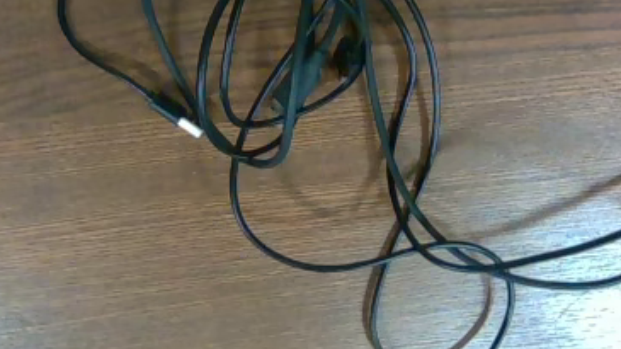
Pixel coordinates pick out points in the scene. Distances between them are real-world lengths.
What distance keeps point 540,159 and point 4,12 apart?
0.944 ft

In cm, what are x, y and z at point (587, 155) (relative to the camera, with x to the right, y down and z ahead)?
(15.1, -1.0, 31.3)

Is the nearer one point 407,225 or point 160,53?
point 160,53

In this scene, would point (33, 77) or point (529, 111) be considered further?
point (529, 111)

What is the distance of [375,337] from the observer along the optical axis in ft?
1.01

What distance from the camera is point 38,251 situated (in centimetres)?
27.6

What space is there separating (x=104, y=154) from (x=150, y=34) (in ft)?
0.21

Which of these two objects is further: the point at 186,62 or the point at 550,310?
the point at 550,310

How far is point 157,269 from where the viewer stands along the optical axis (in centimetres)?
28.6

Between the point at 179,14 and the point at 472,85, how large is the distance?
0.16m

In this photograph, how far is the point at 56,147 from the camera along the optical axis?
0.27m

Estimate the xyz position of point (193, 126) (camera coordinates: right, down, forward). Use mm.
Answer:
(-60, -24, 278)

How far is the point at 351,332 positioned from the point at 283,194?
8.6 cm

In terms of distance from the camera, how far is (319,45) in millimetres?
282

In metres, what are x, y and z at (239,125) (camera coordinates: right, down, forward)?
(-0.037, -0.025, 0.283)

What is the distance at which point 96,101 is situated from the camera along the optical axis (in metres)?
0.27

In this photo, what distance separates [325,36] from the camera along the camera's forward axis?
11.01 inches

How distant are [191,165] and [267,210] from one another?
0.05 m

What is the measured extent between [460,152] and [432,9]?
7.6cm

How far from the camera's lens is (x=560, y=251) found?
318mm

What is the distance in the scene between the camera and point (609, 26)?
1.004 ft
